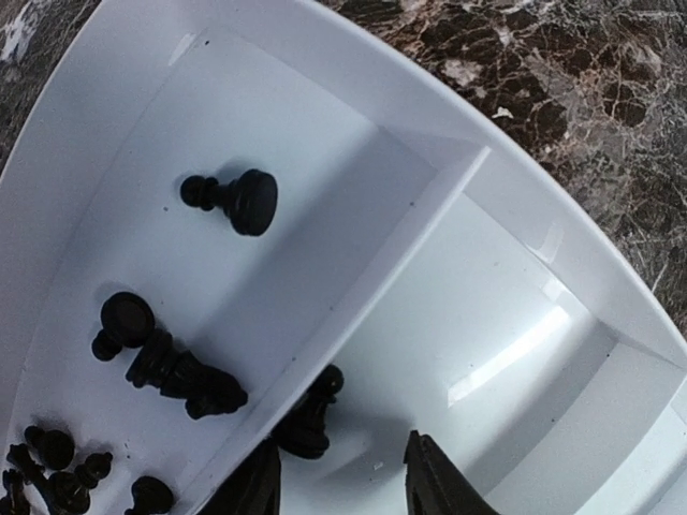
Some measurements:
[request] For this image, determine the depth of point 557,96.
[reply] 8.7cm
[request] For this image, determine the depth of point 579,274.
[reply] 7.5cm
[request] For this image, determine the depth of point 421,385.
[reply] 9.4cm
